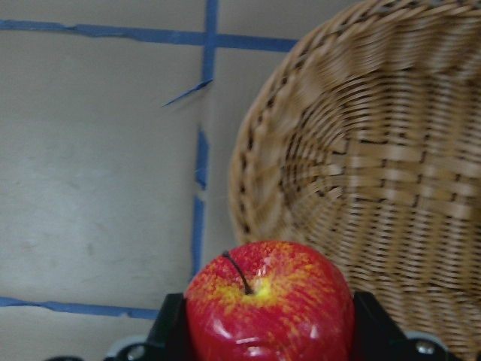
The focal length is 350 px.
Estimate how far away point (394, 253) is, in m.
0.293
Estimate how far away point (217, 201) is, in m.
0.293
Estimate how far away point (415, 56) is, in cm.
25.1
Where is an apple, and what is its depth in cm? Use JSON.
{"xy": [271, 300], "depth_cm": 12.1}
